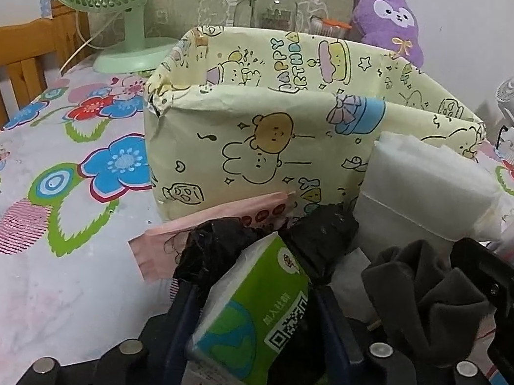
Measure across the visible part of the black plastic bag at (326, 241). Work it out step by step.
Actual size: about 3.0 cm
Endpoints: (309, 213), (339, 261)
Size in the image = sqrt((339 - 309)^2 + (261 - 213)^2) = 57 px
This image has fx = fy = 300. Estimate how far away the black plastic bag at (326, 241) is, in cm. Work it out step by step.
Distance from the camera = focal length * actual size / size in the image = 300 * 3.0 / 57 = 15.8 cm
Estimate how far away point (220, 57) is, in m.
0.246
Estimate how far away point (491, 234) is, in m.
0.109
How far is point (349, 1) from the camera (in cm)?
49.8
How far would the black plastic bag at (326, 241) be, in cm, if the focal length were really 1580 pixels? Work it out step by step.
Distance from the camera = focal length * actual size / size in the image = 1580 * 3.0 / 57 = 83.2 cm
